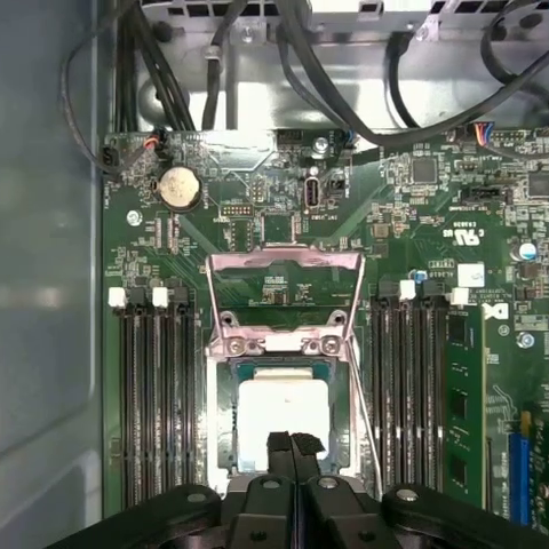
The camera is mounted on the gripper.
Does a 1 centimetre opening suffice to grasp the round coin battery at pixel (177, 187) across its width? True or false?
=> False.
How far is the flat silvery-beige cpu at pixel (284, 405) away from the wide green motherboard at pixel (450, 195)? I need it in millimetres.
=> roughly 133 millimetres
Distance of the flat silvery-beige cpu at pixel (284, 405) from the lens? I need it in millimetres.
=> I'd say 218 millimetres.
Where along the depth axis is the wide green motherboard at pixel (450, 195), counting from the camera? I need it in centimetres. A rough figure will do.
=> It's about 23 centimetres away.
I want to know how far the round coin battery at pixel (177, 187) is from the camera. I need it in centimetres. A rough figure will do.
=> It's about 22 centimetres away.
